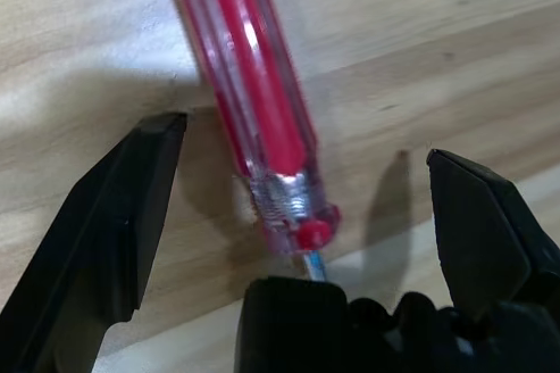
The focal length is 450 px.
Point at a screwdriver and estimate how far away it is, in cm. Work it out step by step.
Pixel: (239, 46)
Endpoints: (223, 122), (301, 97)
Span in the image = √((301 - 223)² + (122 - 97)²) = 82 px
Physical span ≈ 2.2 cm
Distance = focal length × physical span / span in the image = 450 × 2.2 / 82 = 12.1 cm
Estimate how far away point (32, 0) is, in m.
0.120
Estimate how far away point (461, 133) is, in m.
0.148
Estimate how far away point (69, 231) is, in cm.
7.5
